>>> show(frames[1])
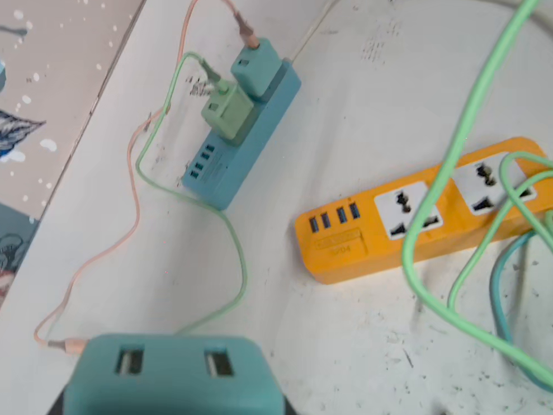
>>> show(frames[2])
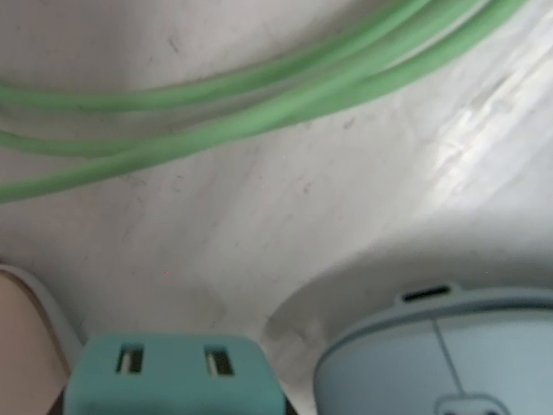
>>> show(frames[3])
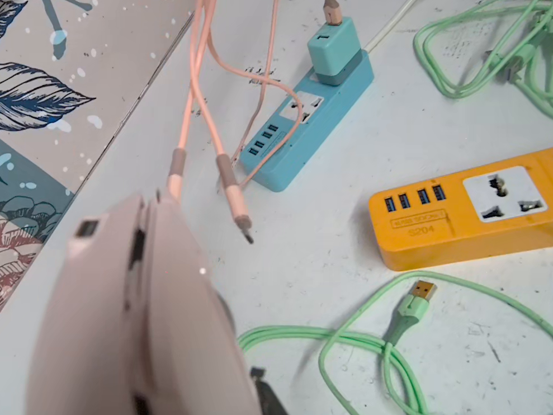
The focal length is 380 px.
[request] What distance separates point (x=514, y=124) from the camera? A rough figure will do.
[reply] 0.35 m
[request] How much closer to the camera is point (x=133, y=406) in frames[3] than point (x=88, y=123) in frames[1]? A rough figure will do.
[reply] 0.54 m
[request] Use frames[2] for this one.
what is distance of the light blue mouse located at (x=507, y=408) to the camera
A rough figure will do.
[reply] 0.08 m
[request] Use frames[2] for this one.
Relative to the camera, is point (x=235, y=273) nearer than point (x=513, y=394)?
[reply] no
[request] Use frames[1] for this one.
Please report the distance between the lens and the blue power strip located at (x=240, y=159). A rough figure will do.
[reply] 0.38 m
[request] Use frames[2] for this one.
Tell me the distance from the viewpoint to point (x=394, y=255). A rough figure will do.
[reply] 0.09 m
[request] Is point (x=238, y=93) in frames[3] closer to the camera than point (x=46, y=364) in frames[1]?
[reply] no
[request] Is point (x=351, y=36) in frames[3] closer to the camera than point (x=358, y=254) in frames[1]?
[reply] no
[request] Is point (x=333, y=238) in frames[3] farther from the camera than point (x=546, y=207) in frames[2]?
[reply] yes
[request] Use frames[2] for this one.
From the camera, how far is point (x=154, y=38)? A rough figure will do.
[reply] 0.07 m
